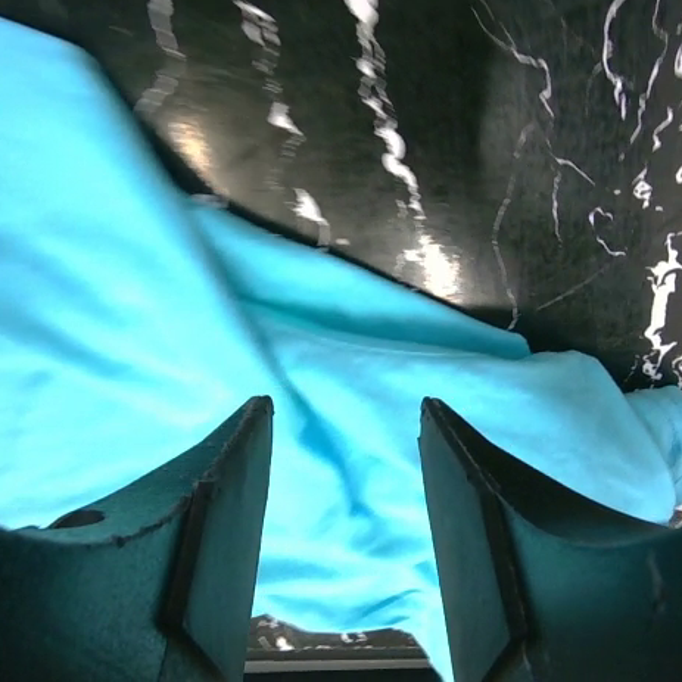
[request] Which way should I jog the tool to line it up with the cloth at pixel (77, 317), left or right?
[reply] left
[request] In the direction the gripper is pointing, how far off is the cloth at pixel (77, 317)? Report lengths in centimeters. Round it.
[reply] 8
